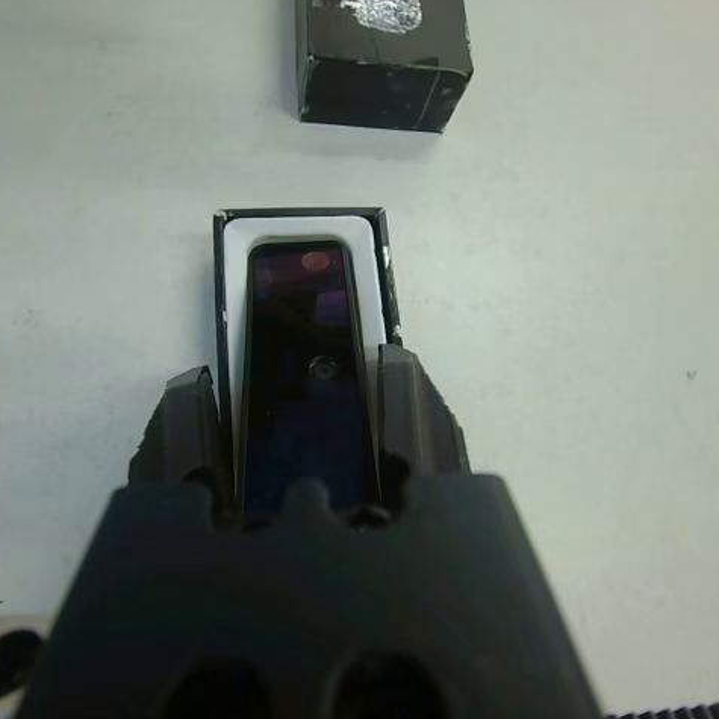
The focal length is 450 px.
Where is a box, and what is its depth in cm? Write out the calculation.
Pixel: (383, 56)
Opposite edges: (298, 62), (471, 62)
Size in pixels = 471 - 298 = 173 px
Actual size: about 5.5 cm
Depth = focal length * actual size / size in pixels = 450 * 5.5 / 173 = 14.3 cm
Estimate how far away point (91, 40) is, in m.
0.153
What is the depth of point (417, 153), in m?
0.160
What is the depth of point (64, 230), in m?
0.136
